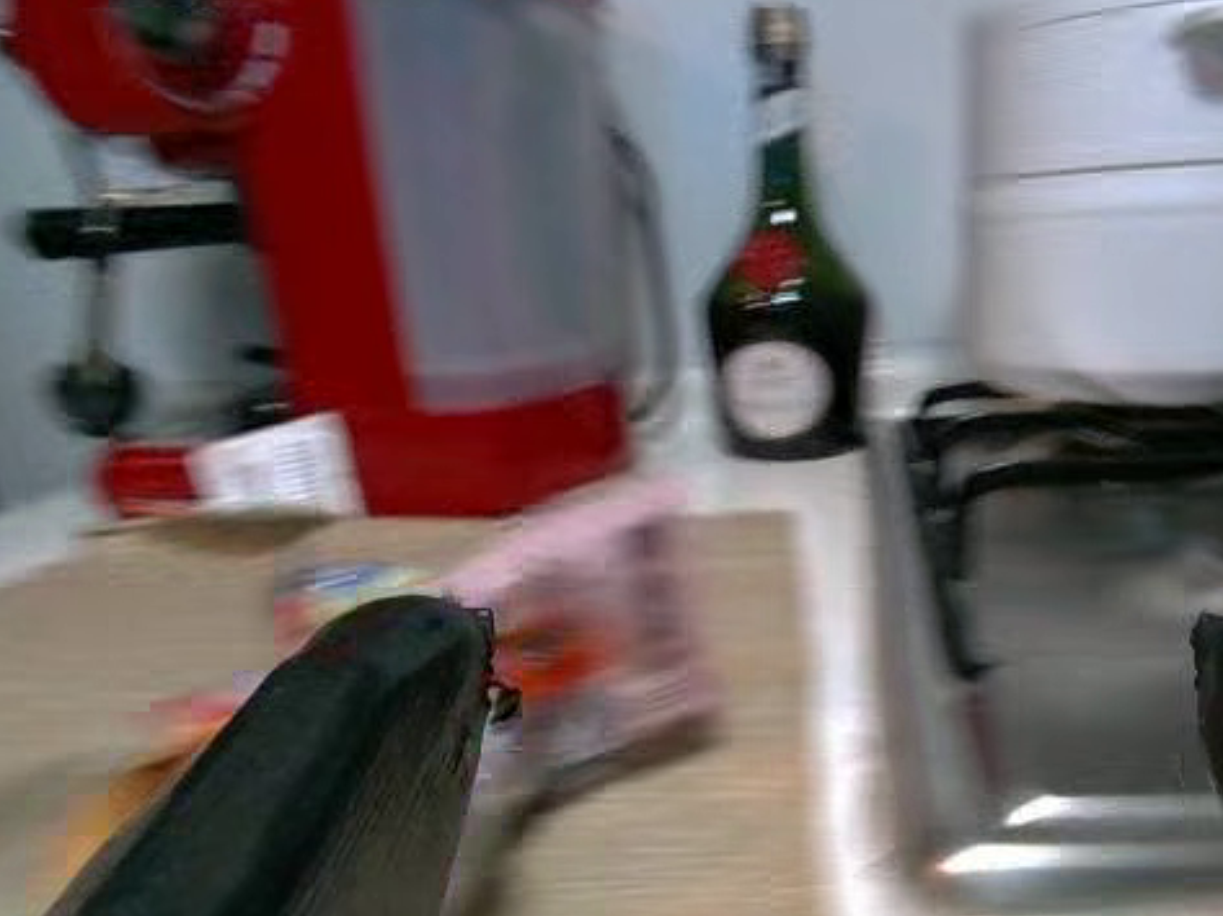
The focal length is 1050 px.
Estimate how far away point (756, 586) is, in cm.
36.0
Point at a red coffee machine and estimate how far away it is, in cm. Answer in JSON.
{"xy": [394, 81], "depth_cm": 43.4}
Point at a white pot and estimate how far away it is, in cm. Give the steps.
Pixel: (1169, 285)
Endpoints: (1176, 168), (1183, 401)
Span in the image = √((1183 − 1176)² + (401 − 168)²) = 233 px
Actual span ≈ 8.9 cm
Depth = focal length × actual span ÷ span in the image = 1050 × 8.9 ÷ 233 = 40.1 cm
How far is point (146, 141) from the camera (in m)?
0.455
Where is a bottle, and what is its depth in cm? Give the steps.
Pixel: (784, 306)
Endpoints: (787, 6), (787, 459)
Span in the image = 459 − 6 = 453 px
Actual span ≈ 22.9 cm
Depth = focal length × actual span ÷ span in the image = 1050 × 22.9 ÷ 453 = 53.1 cm
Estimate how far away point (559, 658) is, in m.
0.215
